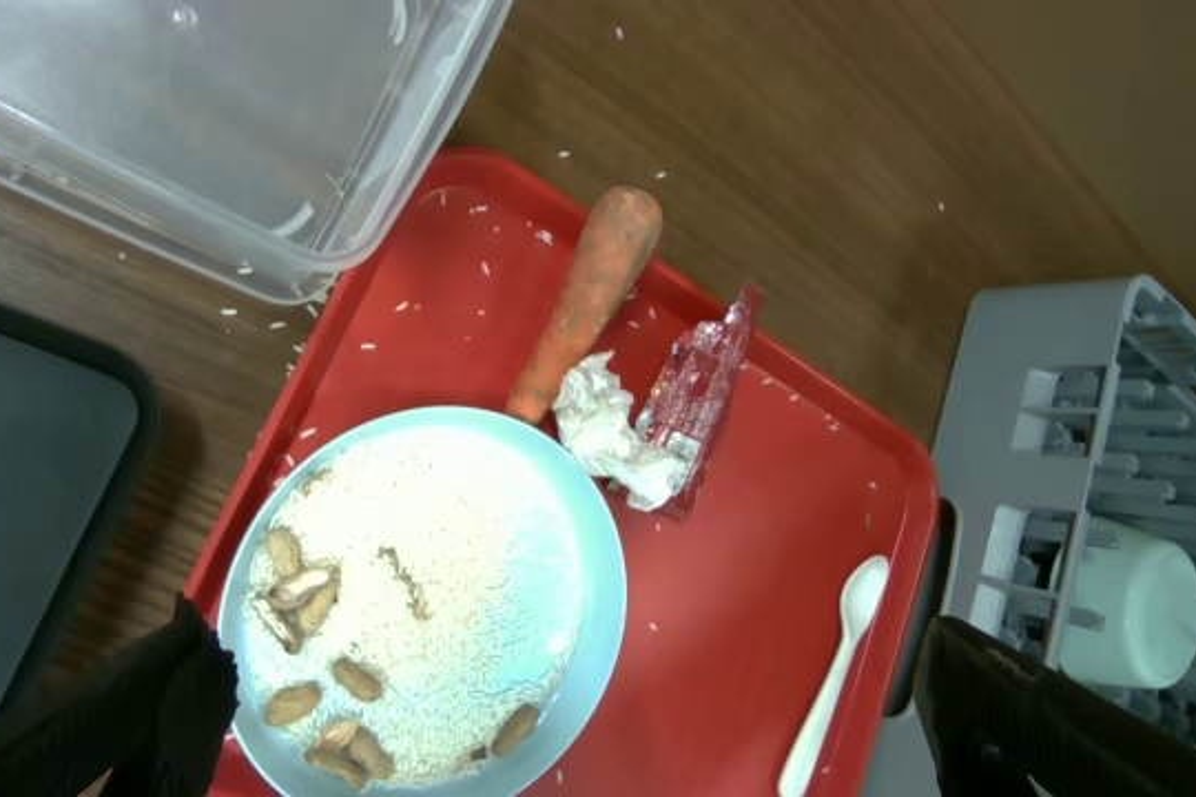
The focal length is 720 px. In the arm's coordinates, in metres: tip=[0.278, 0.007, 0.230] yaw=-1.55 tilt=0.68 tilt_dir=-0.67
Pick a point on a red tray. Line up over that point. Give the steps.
Red tray: pixel (818, 499)
Spot straight below the gripper: (318, 500)
Gap right in the image ≈ 0.298 m
Gap up in the image ≈ -0.010 m
Image right, in the arm's axes = (cos(yaw), sin(yaw)) = (cos(-1.55), sin(-1.55)) = (0.021, -1.000)
Image up, in the arm's axes = (-sin(yaw), cos(yaw)) = (1.000, 0.021)
Move = gap right × image right + gap up × image up = 0.298 × (0.021, -1.000) + (-0.010) × (1.000, 0.021) = (-0.004, -0.298) m
Goal = tip + move = (0.278, 0.007) + (-0.004, -0.298) = (0.274, -0.291) m
Distance to move = √((-0.004)² + (-0.298)²) = 0.298 m
Lined up to begin with (within 0.02 m)? 0.298 ≥ 0.02, so no
